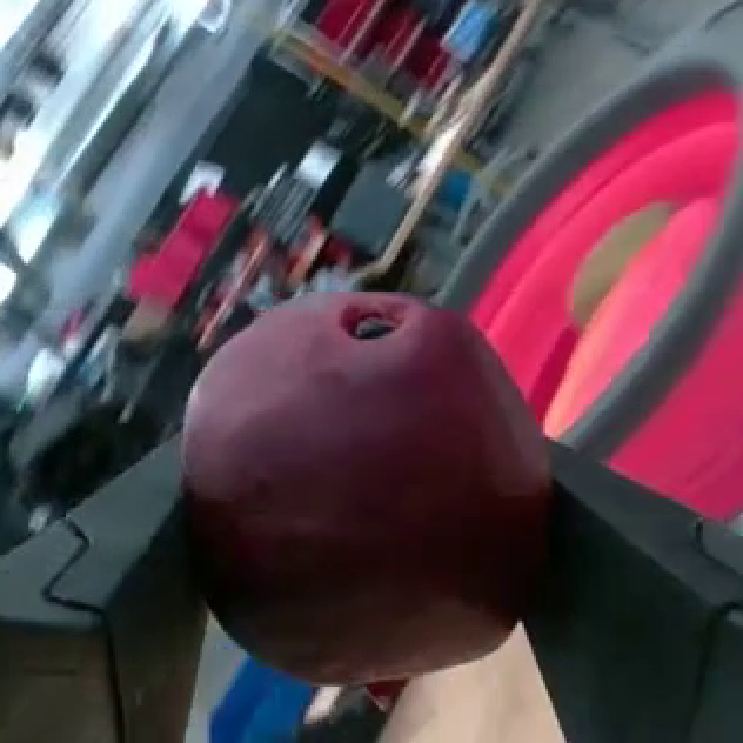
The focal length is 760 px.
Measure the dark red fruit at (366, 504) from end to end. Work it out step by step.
Physical size ≈ 4.4 cm
Endpoints: (366, 295), (366, 680)
Size in pixels = 680 - 295 = 385 px
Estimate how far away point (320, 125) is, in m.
4.827
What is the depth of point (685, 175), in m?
0.296
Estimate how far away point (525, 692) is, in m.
0.509
